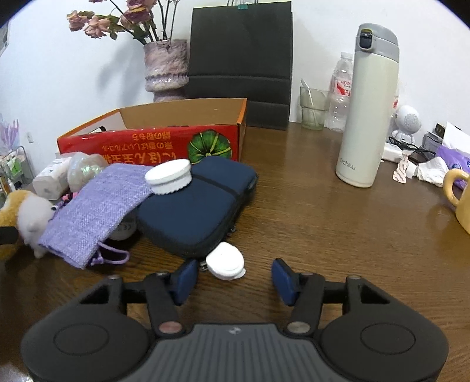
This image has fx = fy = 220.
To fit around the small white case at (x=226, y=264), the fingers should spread 1.2 in.
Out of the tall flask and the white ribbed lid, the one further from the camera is the tall flask.
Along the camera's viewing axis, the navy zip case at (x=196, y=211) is 6.8 in out.
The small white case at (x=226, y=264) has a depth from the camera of 6.3 in.
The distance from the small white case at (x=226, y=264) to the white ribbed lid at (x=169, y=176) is 3.4 in.
